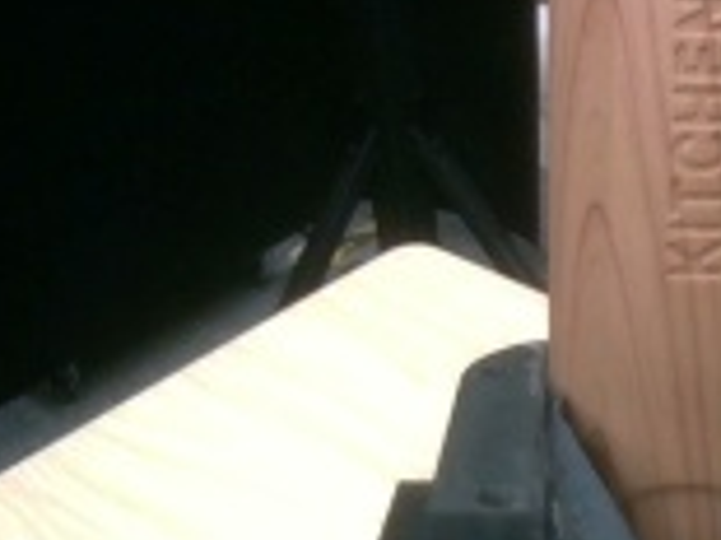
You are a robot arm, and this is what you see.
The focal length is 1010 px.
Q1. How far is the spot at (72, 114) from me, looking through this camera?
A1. approximately 122 cm

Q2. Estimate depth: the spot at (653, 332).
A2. approximately 8 cm

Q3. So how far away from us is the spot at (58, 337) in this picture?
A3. approximately 130 cm

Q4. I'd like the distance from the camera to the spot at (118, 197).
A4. approximately 130 cm

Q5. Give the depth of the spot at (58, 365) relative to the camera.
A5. approximately 132 cm

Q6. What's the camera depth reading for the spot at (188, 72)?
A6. approximately 133 cm

